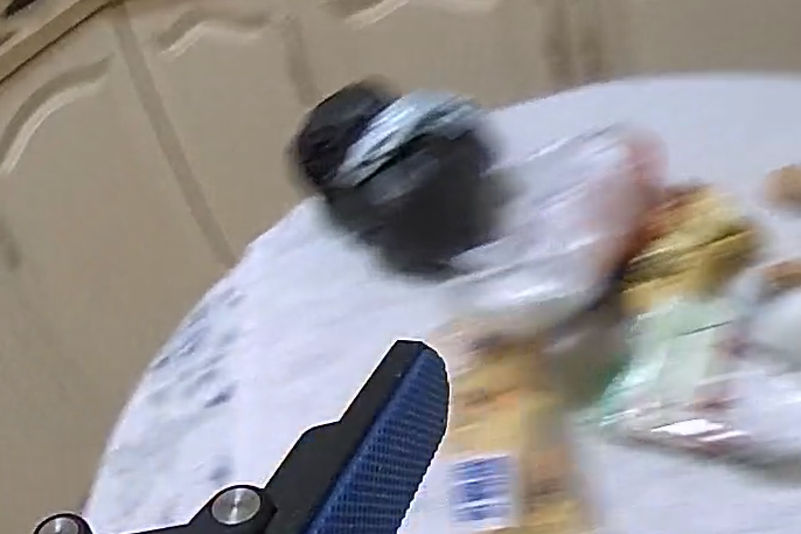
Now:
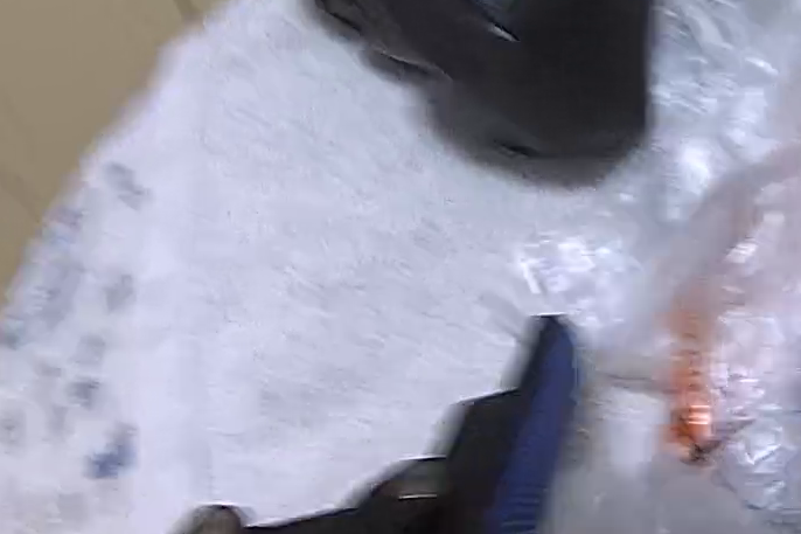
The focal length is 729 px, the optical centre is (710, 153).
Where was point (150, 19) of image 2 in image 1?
[180, 274]
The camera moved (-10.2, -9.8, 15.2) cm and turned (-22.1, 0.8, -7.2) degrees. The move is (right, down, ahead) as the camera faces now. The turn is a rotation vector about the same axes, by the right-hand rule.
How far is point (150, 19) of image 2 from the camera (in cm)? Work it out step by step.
In image 1: (180, 274)
Lens distortion: too large to triangulate
Estimated depth ≈ 86.1 cm
